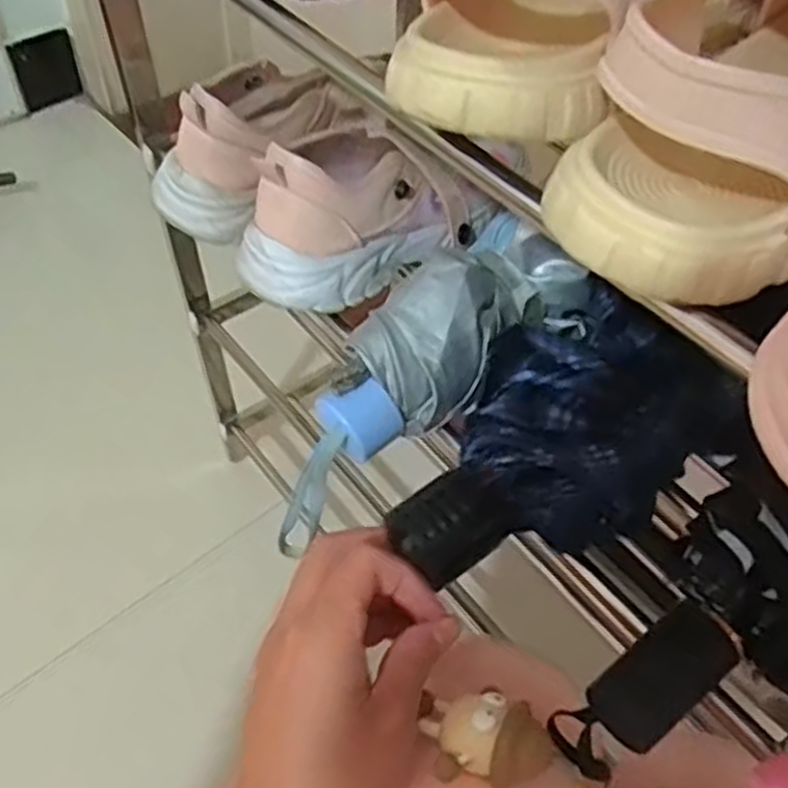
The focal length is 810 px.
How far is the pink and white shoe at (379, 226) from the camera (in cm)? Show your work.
Edge pixels: (253, 214), (494, 214)
Physical span across the view: about 13.0 cm
Span in the image = 494 - 253 = 241 px
Depth = focal length * physical span / span in the image = 810 * 13.0 / 241 = 43.7 cm
